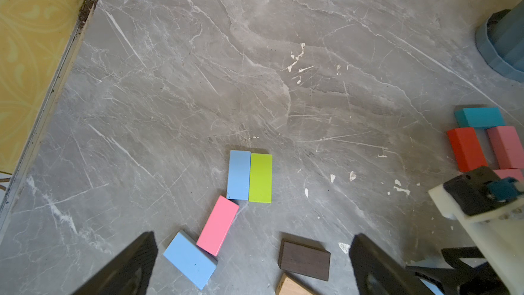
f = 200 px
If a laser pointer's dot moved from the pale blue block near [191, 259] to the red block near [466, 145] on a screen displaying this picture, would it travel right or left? right
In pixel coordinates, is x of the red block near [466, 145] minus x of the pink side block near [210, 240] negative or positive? positive
